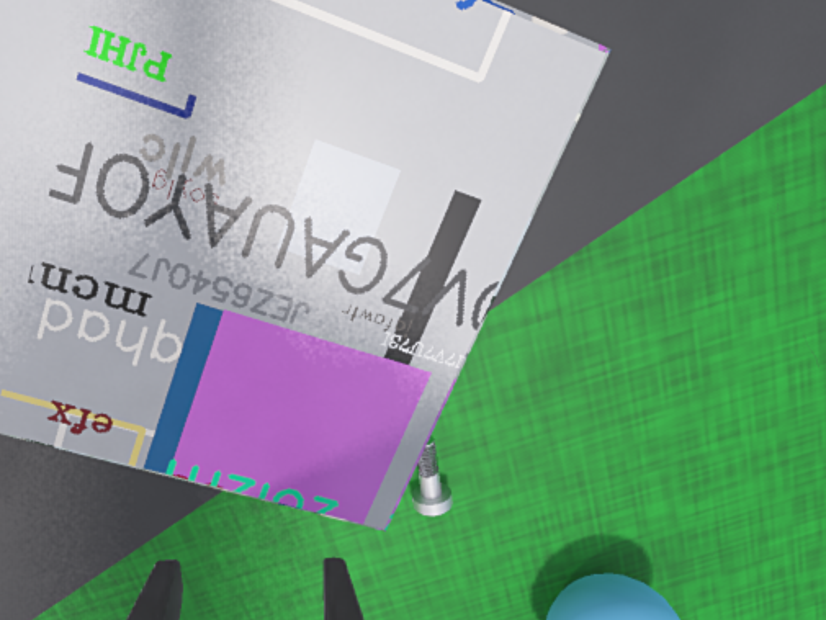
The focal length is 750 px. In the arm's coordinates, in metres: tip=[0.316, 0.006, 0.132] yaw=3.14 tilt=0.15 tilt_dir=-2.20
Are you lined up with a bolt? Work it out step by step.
Bolt: at (430, 485)
Where the gripper would land: (246, 359)
Offset right in the image ≈ 0.050 m
Offset up in the image ≈ -0.038 m
Image right, in the arm's axes = (cos(yaw), sin(yaw)) = (cos(3.14), sin(3.14)) = (-1.000, 0.002)
Image up, in the arm's axes = (-sin(yaw), cos(yaw)) = (-0.002, -1.000)
Move = offset right × image right + offset up × image up = 0.050 × (-1.000, 0.002) + (-0.038) × (-0.002, -1.000) = (-0.050, 0.038) m
Target = tip + move = (0.316, 0.006) + (-0.050, 0.038) = (0.266, 0.044) m
Distance to move = √((-0.050)² + 0.038²) = 0.063 m
Lined up (within 0.02 m)? 0.063 ≥ 0.02, so no
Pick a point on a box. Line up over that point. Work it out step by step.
Box: at (162, 197)
Where the gripper would land: (246, 359)
Offset right in the image ≈ -0.009 m
Offset up in the image ≈ 0.060 m
Image right, in the arm's axes = (cos(yaw), sin(yaw)) = (cos(3.14), sin(3.14)) = (-1.000, 0.002)
Image up, in the arm's axes = (-sin(yaw), cos(yaw)) = (-0.002, -1.000)
Move = offset right × image right + offset up × image up = -0.009 × (-1.000, 0.002) + 0.060 × (-0.002, -1.000) = (0.009, -0.060) m
Target = tip + move = (0.316, 0.006) + (0.009, -0.060) = (0.325, -0.054) m
Distance to move = √(0.009² + (-0.060)²) = 0.061 m
Lined up before the move (within 0.02 m)? 0.061 ≥ 0.02, so no
